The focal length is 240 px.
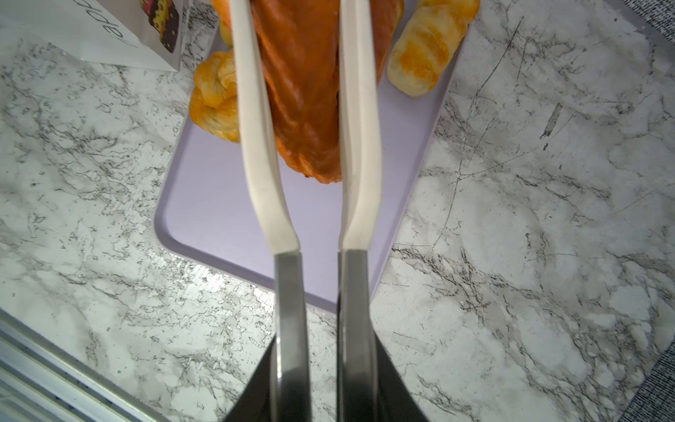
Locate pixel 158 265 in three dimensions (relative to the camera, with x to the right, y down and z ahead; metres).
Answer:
(-0.202, 0.071, 0.282)

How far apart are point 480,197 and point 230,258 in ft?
1.02

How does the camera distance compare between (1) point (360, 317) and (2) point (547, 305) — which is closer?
(1) point (360, 317)

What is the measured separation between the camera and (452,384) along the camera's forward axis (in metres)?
0.30

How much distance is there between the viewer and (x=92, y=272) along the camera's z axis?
0.28 metres

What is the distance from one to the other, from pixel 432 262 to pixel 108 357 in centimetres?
40.6

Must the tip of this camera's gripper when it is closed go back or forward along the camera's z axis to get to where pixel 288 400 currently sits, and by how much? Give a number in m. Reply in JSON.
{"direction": "back", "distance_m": 0.034}

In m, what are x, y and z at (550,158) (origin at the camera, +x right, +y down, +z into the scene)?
(0.276, -0.051, 0.291)

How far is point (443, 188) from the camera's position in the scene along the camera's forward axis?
28.8 centimetres

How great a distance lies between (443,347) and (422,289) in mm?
76

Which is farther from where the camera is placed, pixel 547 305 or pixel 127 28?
pixel 547 305

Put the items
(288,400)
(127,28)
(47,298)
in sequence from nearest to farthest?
1. (288,400)
2. (127,28)
3. (47,298)

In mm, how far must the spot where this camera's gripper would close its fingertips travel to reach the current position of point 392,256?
211

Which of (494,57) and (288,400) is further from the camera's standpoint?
(494,57)

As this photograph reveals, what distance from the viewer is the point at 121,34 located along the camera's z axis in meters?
0.21

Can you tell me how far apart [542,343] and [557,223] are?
0.14m

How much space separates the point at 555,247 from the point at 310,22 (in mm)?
380

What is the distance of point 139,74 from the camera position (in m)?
0.28

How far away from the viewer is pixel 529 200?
29.2 centimetres

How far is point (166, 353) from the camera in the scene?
0.28 meters

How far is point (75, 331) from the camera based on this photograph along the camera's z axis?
282 millimetres

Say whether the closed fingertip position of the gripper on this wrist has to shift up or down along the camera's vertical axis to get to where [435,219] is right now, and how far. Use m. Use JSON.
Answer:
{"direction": "up", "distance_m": 0.031}

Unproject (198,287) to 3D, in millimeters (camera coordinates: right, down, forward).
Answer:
(-156, 95, 284)

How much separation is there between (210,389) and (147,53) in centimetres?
36.1

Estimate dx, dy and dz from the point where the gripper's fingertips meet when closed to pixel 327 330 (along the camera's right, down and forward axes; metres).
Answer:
(0.001, 0.096, 0.195)

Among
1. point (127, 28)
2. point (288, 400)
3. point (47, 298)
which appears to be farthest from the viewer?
point (47, 298)

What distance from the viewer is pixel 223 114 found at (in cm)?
22.9
